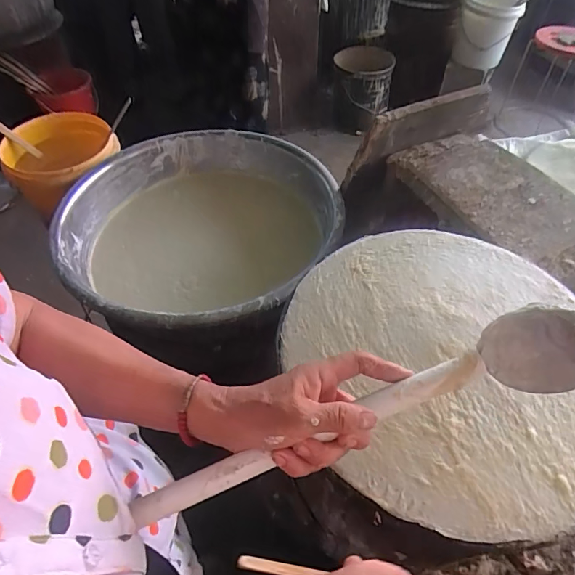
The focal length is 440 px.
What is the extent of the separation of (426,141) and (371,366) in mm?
681

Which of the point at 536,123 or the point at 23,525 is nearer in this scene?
the point at 23,525

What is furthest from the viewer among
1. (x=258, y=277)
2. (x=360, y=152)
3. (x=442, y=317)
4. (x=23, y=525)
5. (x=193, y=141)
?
(x=193, y=141)

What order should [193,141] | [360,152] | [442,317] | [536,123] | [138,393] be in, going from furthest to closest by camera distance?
[536,123] → [193,141] → [360,152] → [442,317] → [138,393]

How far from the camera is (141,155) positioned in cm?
103.0

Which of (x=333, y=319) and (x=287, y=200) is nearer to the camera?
(x=333, y=319)

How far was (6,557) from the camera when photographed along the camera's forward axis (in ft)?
0.695

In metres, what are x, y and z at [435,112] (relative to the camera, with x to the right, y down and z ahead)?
(0.272, -0.321, 0.805)

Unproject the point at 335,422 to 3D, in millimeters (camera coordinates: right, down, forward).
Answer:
(34, 97, 312)

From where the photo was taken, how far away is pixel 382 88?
2.406 metres

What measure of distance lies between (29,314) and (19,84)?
173.7 centimetres

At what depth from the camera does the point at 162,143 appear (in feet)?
3.442

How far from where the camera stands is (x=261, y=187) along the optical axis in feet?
3.550

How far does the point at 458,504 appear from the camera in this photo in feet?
1.334

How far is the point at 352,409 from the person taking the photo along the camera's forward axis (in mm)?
320

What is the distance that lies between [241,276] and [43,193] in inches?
19.73

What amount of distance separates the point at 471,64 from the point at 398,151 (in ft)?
5.065

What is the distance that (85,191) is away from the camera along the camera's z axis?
3.089ft

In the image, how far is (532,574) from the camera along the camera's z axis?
46.4 cm

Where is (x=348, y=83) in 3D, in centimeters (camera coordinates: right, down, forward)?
(29.8, -100.5, 214.8)

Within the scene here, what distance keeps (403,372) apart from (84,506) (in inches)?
9.38

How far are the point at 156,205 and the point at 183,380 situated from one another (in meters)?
0.811

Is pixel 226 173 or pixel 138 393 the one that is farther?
pixel 226 173
